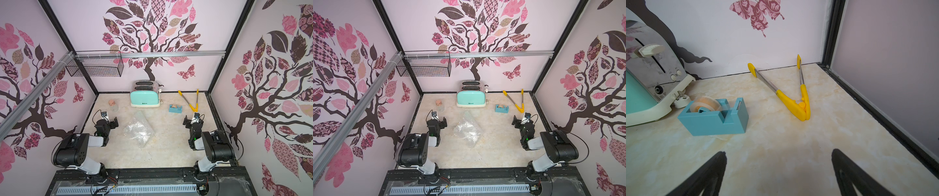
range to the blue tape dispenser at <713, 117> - 0.208 metres.
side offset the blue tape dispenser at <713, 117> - Left 0.125 metres.
